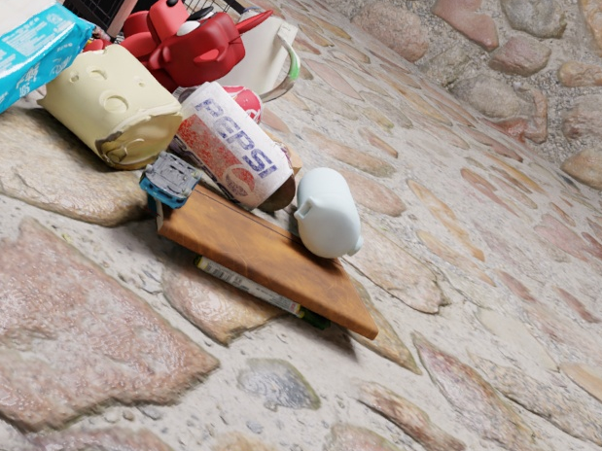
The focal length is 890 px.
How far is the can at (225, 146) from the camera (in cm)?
98.2
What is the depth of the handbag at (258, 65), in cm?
121.0
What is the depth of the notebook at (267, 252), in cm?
89.4
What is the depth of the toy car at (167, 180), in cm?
83.1
